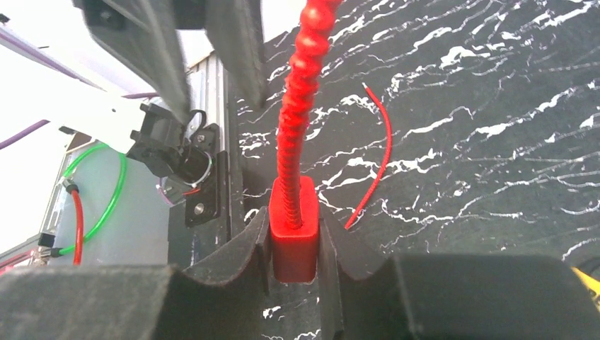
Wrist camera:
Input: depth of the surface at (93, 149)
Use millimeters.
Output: The surface at (93, 149) sits about 793 millimeters away.
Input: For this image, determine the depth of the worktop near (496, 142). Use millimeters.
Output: Somewhere near 335 millimeters.
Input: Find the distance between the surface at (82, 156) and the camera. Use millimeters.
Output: Maybe 805 millimeters.
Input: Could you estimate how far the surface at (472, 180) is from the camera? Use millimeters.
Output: Maybe 331 millimeters.
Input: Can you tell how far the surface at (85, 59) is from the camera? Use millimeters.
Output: Maybe 678 millimeters.
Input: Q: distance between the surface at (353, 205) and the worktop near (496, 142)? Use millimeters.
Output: approx 175 millimeters
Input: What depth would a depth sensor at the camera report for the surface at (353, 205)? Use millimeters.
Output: I'd estimate 385 millimeters.
